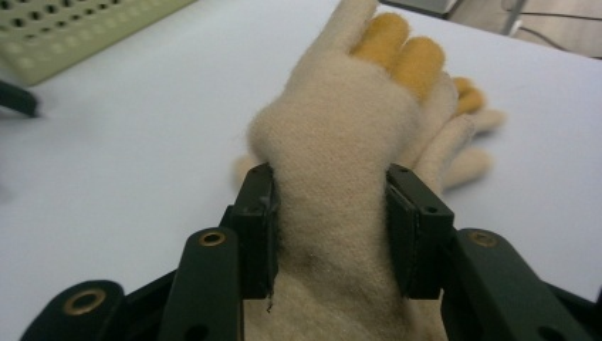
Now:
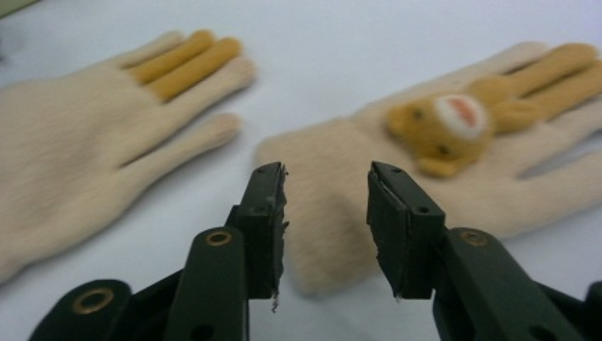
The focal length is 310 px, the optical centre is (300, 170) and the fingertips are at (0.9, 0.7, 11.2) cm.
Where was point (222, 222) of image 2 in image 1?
[216, 223]
